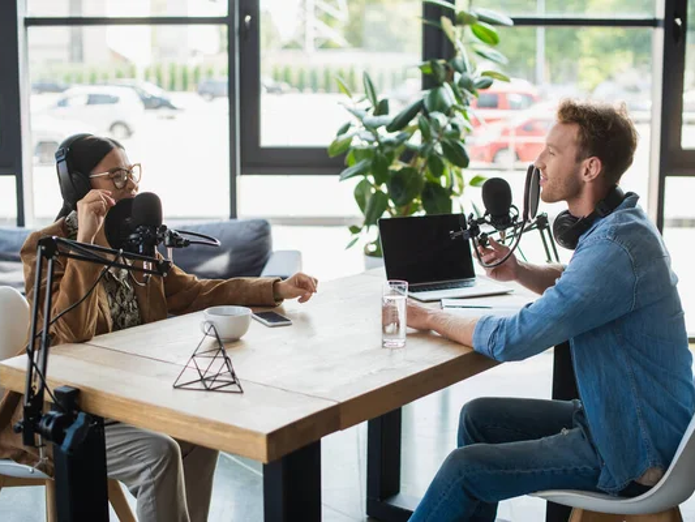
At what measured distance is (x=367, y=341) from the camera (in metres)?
2.30

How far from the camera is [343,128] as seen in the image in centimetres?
455

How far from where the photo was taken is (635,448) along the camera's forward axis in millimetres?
2106

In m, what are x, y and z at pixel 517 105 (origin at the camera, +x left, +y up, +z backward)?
(-0.85, 0.78, -4.99)

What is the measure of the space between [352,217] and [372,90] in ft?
2.56

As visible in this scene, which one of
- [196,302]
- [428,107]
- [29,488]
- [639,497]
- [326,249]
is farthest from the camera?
[326,249]

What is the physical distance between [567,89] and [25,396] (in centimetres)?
379

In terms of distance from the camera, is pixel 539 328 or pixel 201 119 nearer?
pixel 539 328

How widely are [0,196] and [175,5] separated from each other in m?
1.29

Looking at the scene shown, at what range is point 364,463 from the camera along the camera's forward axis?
11.6 ft

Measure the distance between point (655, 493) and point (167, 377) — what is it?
104cm

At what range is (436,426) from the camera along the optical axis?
393 cm

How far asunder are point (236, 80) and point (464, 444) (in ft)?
9.39

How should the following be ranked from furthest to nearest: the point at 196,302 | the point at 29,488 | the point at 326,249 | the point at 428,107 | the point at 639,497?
the point at 326,249 > the point at 428,107 > the point at 29,488 > the point at 196,302 > the point at 639,497

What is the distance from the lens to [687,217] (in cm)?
510

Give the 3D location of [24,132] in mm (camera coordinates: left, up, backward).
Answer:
(1594, 633, -4909)

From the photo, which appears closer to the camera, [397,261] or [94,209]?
[94,209]

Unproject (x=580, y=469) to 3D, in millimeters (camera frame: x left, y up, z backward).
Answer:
(-507, -452, -2163)

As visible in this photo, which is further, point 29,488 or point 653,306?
point 29,488

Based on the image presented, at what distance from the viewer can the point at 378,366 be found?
6.89 feet

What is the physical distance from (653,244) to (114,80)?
3.40 meters

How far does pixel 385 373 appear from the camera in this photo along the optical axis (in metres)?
2.04

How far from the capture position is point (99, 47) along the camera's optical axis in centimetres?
487
